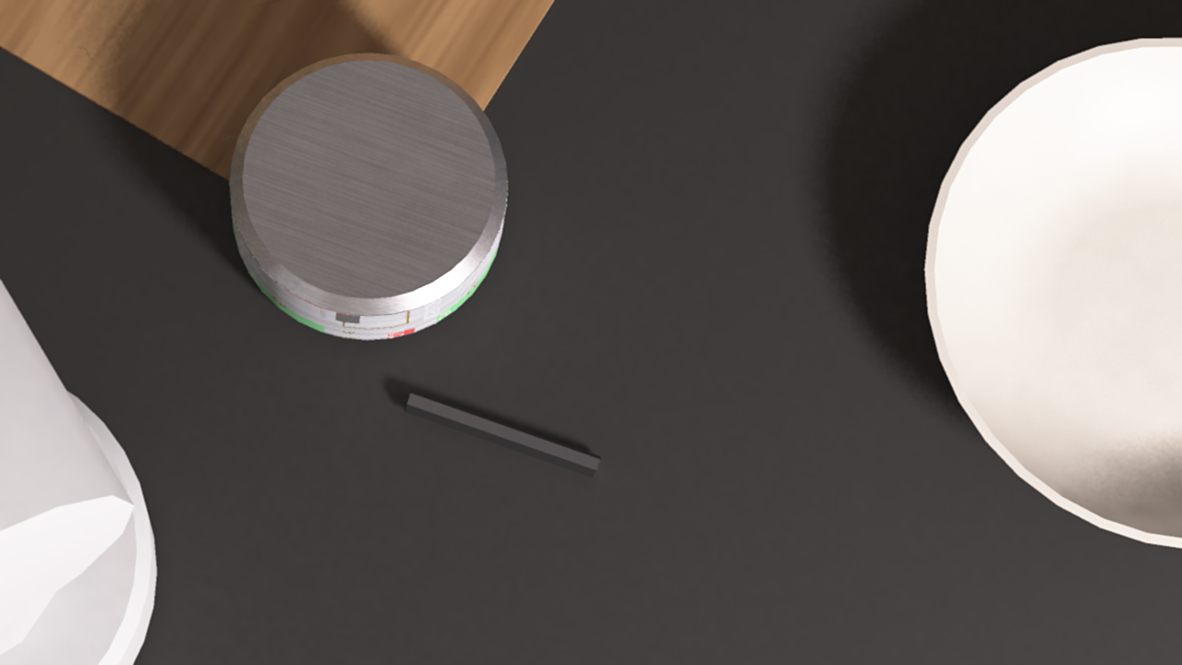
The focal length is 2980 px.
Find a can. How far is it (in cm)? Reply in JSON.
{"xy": [367, 196], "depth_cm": 90.7}
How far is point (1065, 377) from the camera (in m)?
0.944
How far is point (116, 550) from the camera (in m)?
0.872
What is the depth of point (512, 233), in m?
0.946
